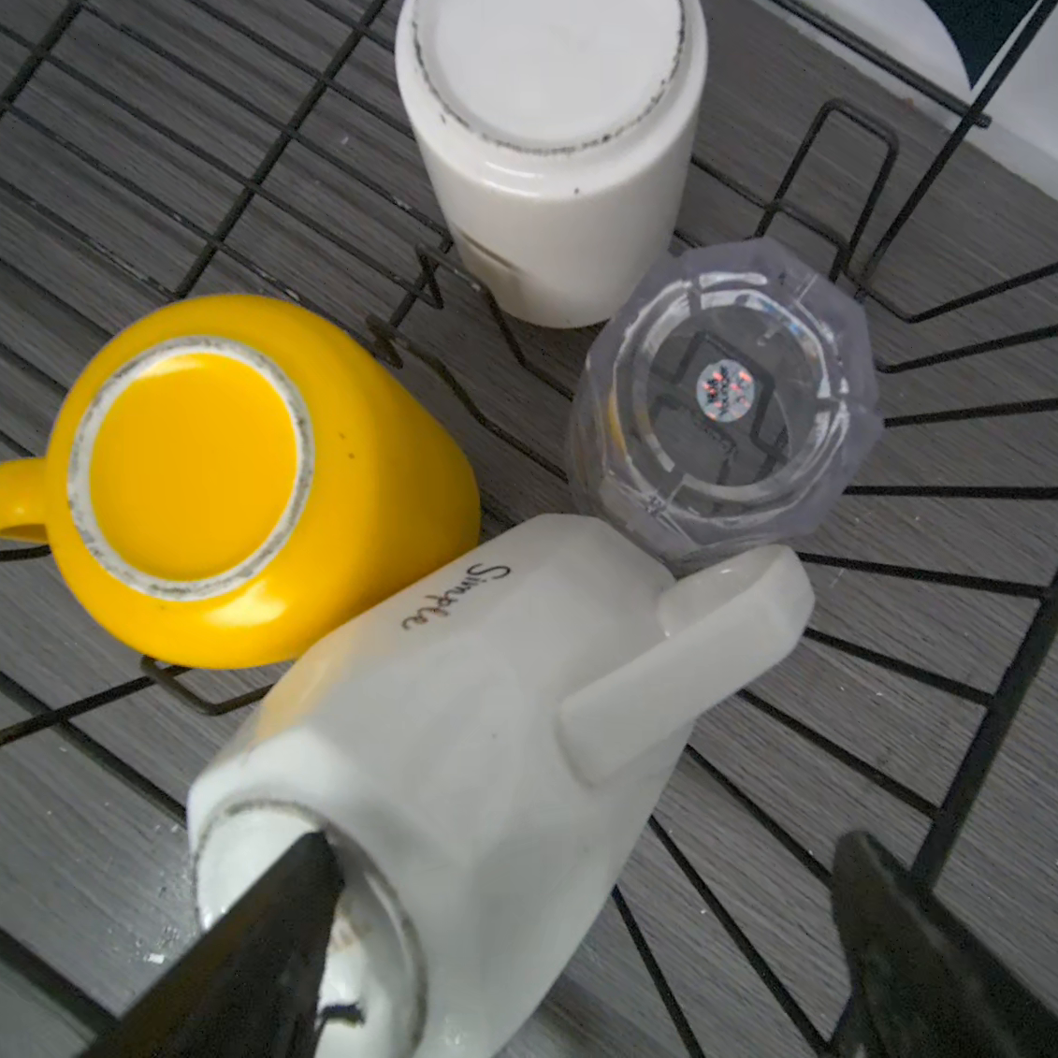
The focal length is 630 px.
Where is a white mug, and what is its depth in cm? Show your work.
Position in the image: (551, 31)
Opposite edges: (414, 131), (693, 131)
Size in pixels = 693 - 414 = 279 px
Real size: about 6.8 cm
Depth = focal length * real size / size in pixels = 630 * 6.8 / 279 = 15.4 cm
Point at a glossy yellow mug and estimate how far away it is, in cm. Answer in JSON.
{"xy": [246, 486], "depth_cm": 12.3}
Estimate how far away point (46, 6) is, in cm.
27.6
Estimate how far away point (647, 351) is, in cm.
13.6
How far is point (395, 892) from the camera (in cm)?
8.4
